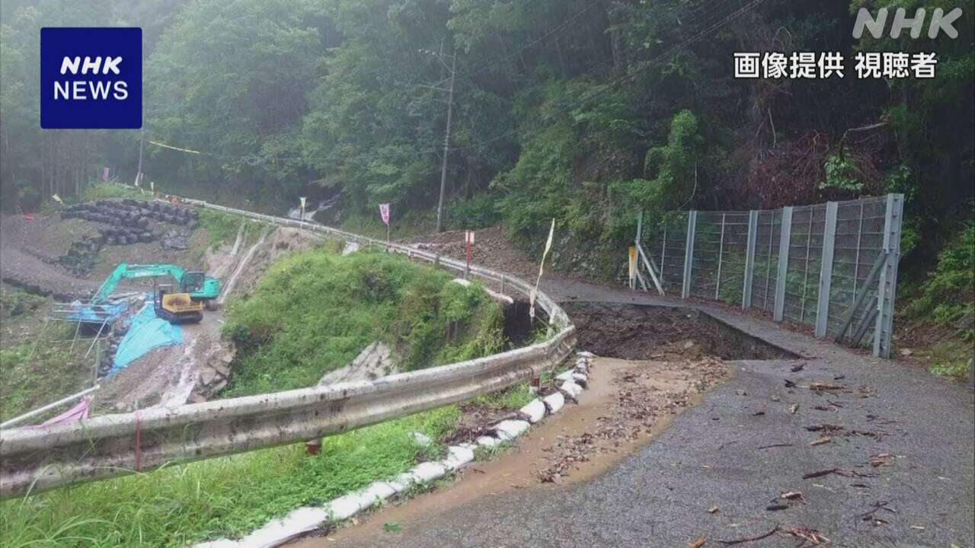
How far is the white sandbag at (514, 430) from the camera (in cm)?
559.0
